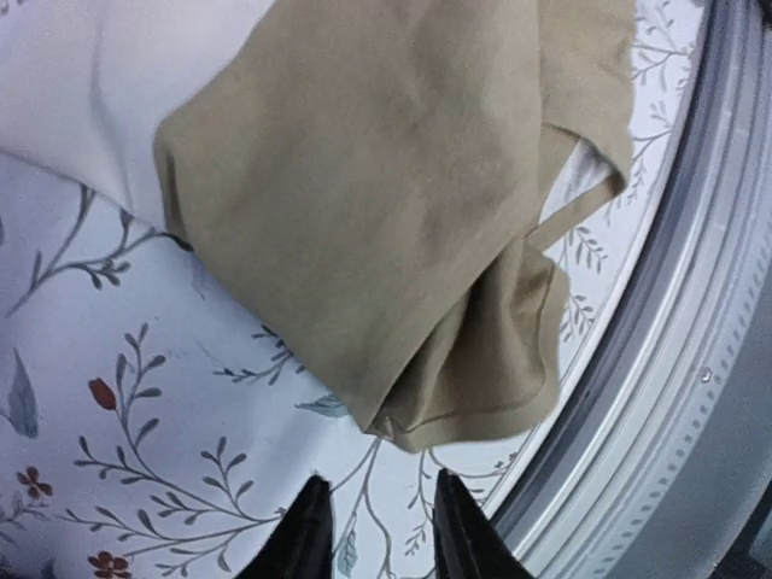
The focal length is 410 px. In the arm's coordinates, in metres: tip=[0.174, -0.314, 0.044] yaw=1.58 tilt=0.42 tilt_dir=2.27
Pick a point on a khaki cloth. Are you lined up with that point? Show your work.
Khaki cloth: at (357, 177)
Spot straight below the gripper: (345, 421)
Error right in the picture ≈ 0.001 m
Error up in the picture ≈ 0.076 m
Picture right, in the arm's axes = (cos(yaw), sin(yaw)) = (cos(1.58), sin(1.58)) = (-0.009, 1.000)
Picture up, in the arm's axes = (-sin(yaw), cos(yaw)) = (-1.000, -0.009)
Move = error right × picture right + error up × picture up = 0.001 × (-0.009, 1.000) + 0.076 × (-1.000, -0.009) = (-0.076, 0.000) m
Target = tip + move = (0.174, -0.314) + (-0.076, 0.000) = (0.098, -0.314) m
Length of the move = √((-0.076)² + 0.000²) = 0.076 m
Lined up (within 0.02 m)? 0.076 ≥ 0.02, so no
